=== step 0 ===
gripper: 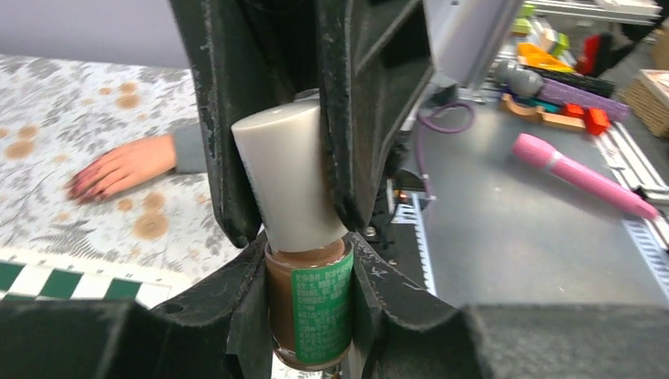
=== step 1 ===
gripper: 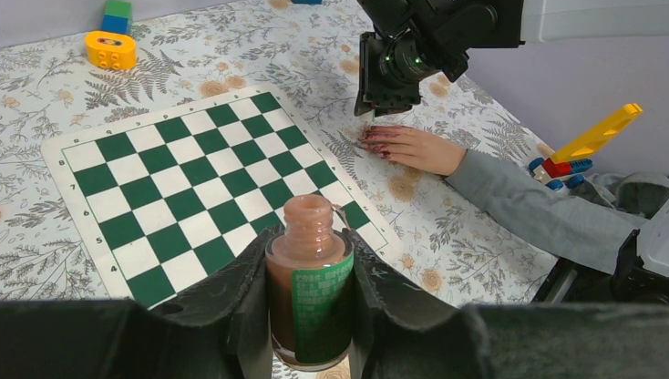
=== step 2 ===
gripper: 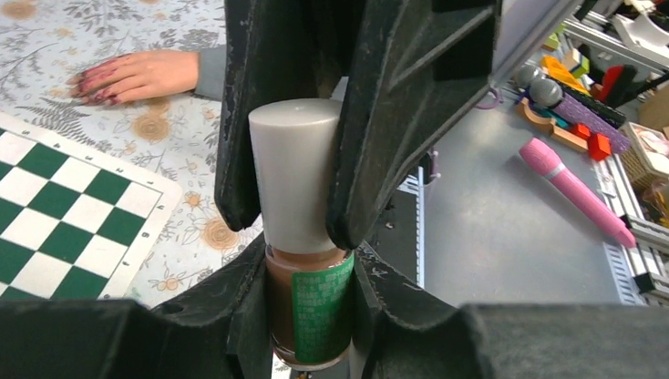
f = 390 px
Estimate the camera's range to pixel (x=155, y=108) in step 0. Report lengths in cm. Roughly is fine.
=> ~67 cm
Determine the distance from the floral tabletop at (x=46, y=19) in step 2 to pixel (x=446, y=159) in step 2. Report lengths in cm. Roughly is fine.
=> ~63 cm
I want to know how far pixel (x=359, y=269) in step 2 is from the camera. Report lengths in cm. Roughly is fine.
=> ~10 cm
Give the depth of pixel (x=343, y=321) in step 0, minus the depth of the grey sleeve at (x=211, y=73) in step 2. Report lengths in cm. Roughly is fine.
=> -42 cm
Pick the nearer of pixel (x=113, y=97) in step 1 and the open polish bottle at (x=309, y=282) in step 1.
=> The open polish bottle at (x=309, y=282) in step 1
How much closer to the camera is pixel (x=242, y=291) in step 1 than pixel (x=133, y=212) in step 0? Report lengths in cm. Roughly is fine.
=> 45 cm
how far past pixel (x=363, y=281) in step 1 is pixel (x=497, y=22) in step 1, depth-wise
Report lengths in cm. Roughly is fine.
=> ~26 cm
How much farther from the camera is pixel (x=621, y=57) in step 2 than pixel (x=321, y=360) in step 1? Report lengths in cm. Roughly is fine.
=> 103 cm
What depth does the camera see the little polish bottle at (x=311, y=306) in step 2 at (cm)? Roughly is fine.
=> ~11 cm
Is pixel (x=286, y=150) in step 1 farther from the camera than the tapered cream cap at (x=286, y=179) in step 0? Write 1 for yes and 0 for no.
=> 1
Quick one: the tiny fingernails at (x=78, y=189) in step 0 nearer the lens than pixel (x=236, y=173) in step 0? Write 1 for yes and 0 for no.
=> 0
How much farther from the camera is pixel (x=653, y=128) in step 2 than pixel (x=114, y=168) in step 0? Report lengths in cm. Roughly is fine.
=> 216 cm
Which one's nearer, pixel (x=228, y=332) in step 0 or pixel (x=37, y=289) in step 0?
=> Pixel (x=228, y=332) in step 0
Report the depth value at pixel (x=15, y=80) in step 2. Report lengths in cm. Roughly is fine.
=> ~46 cm
